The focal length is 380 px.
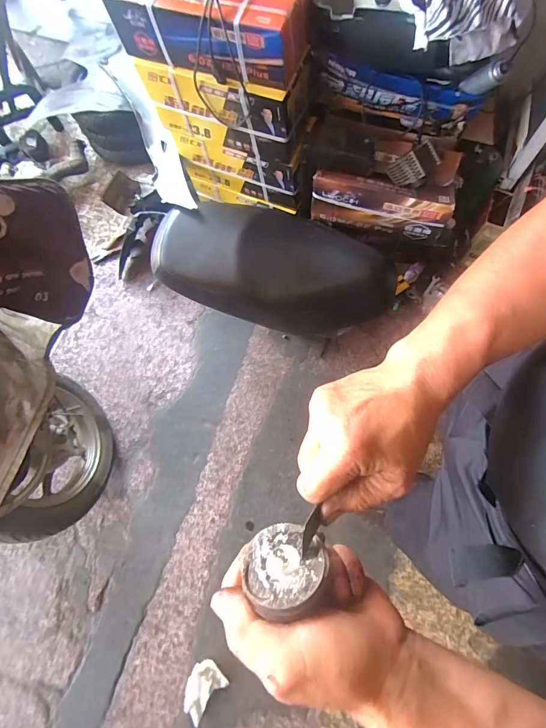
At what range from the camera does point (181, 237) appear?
1025mm

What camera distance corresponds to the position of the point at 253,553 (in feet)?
0.860

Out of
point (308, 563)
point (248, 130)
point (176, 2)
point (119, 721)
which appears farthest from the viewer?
point (119, 721)

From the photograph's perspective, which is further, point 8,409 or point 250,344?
point 250,344

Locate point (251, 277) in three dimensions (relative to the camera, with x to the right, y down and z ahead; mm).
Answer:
(-52, -237, 1022)

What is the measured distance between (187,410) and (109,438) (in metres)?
0.233

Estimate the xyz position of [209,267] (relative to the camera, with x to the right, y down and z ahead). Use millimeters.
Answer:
(-163, -262, 1015)

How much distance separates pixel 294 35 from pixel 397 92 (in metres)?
0.273

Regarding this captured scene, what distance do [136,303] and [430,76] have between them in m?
1.138

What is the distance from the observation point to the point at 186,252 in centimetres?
101.4

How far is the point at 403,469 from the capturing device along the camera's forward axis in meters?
0.253

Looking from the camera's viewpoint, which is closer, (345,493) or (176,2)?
(345,493)

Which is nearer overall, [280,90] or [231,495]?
[280,90]

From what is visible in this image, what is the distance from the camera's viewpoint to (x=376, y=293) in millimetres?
1038

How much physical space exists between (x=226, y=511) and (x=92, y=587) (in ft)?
1.359

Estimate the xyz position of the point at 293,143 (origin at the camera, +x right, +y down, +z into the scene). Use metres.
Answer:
(0.054, -0.572, 0.931)

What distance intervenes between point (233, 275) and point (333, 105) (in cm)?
52.6

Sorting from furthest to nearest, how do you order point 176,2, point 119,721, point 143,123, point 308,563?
point 143,123, point 119,721, point 176,2, point 308,563

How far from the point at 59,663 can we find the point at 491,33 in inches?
70.25

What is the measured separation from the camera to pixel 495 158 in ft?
3.198

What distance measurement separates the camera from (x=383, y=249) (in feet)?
4.006

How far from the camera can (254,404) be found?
125.1 cm

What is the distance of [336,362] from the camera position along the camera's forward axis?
51.10 inches
